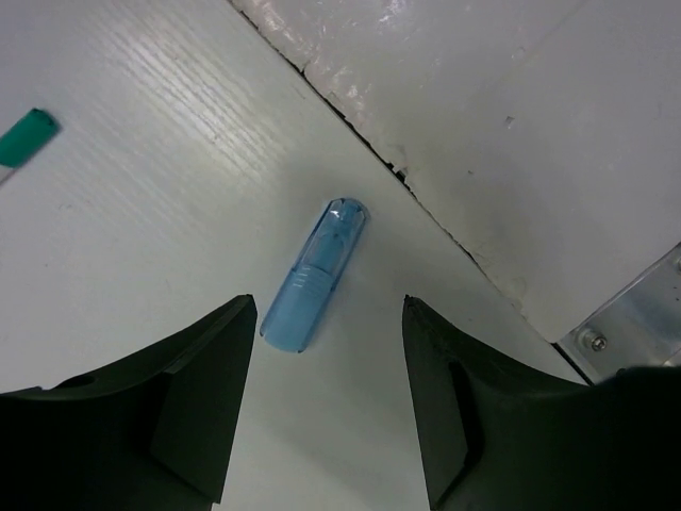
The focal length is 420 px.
<question>48 millimetres of clearance, enough for the blue cylinder? Return a boolean.</question>
<answer>true</answer>
<question>Compute the depth of the metal bracket in camera coordinates. Give it in mm.</question>
<answer>212 millimetres</answer>
<question>From the image, estimate how long the blue cylinder really is. Give it in mm.</question>
<answer>86 millimetres</answer>
<question>From this vantage point, how far off is the blue cylinder, in mm?</question>
<answer>208 millimetres</answer>
